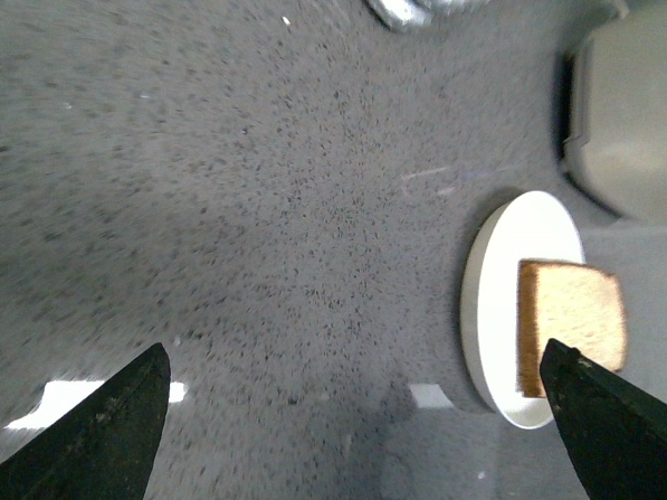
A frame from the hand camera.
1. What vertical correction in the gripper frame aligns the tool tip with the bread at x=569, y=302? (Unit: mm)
down by 128 mm
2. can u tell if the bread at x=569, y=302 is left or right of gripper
right
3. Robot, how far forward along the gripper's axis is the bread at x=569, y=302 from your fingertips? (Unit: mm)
~215 mm
